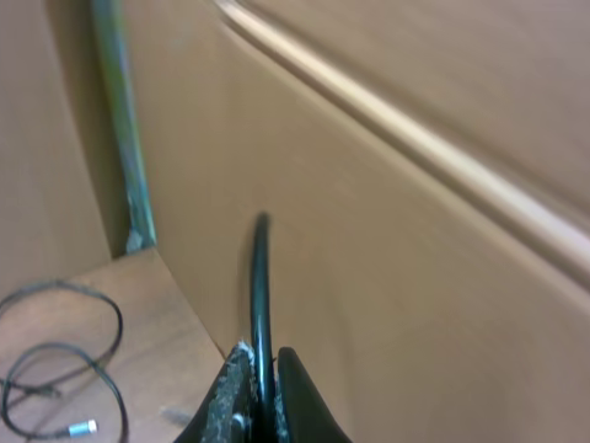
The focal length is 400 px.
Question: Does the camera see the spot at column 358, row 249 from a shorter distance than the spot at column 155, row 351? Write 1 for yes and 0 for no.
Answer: 1

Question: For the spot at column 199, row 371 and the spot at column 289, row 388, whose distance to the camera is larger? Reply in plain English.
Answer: The spot at column 199, row 371 is further.

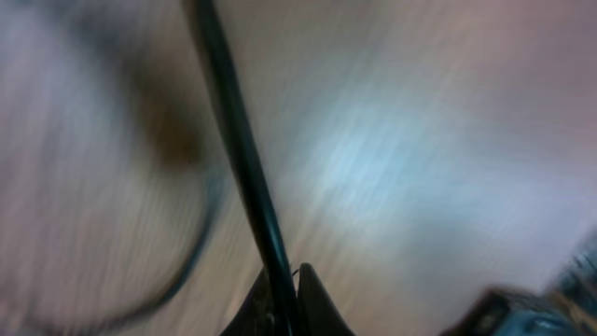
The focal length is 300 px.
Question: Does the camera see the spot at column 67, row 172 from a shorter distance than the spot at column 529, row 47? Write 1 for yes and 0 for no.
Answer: 1

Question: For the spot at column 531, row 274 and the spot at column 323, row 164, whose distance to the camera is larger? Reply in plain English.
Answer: The spot at column 531, row 274 is further.

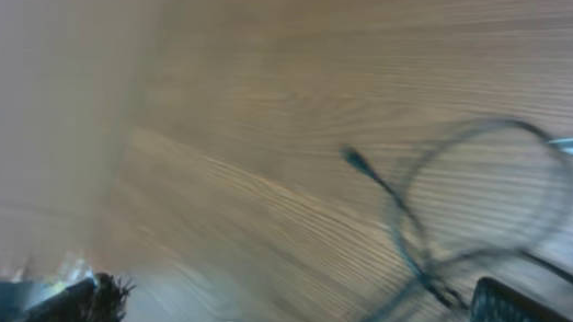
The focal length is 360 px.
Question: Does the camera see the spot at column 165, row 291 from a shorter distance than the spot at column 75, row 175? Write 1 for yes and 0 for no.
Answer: 1

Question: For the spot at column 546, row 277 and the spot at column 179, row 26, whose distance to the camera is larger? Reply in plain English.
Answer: The spot at column 179, row 26 is further.

